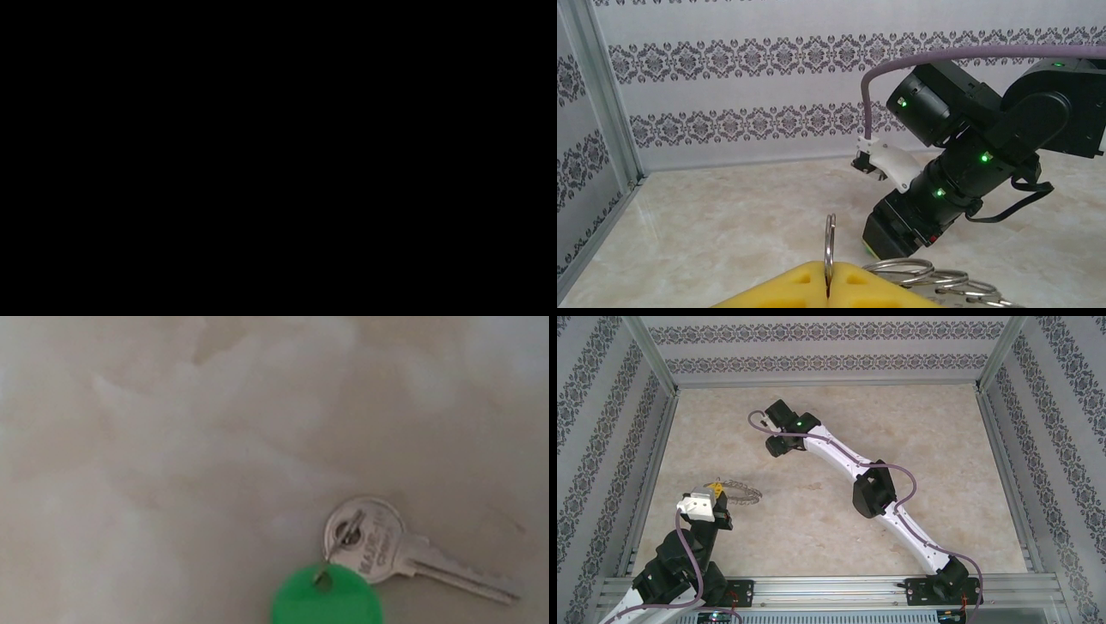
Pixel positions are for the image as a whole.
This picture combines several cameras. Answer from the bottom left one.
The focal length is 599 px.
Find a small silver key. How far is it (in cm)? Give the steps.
Position in the image: (417, 556)
Edges: (327, 517), (496, 602)
Size in the image = √((496 − 327)² + (602 − 517)²) = 189 px
True size ≈ 3.9 cm
Distance = focal length × true size ÷ size in the image = 599 × 3.9 ÷ 189 = 12.4 cm
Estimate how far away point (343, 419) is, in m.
0.128
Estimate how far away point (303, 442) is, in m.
0.128
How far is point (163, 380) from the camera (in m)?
0.132
